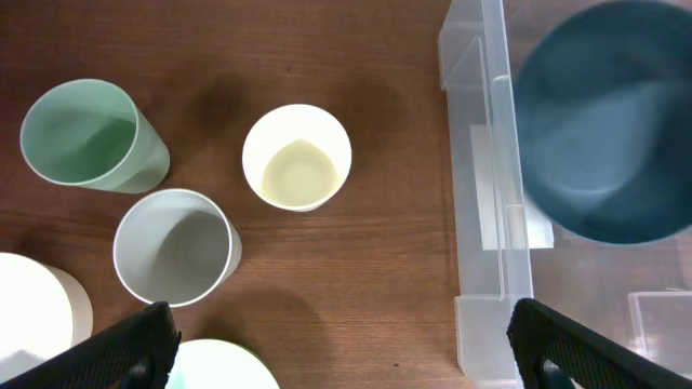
Q1. How far do I need to slide sideways to line up with the white plastic cup near (176, 246)?
A1. 14.6 centimeters left

Q2. Does the mint-green cup near (92, 144) appear on the left or right relative to the tool tip?
A2. Left

Q3. I need the approach-axis distance from the fingertips to the mint-green cup near (92, 144).
A3. Approximately 21.3 centimeters

Q4. how far ahead along the gripper direction is the white plastic cup near (176, 246)
A4. Approximately 18.0 centimeters

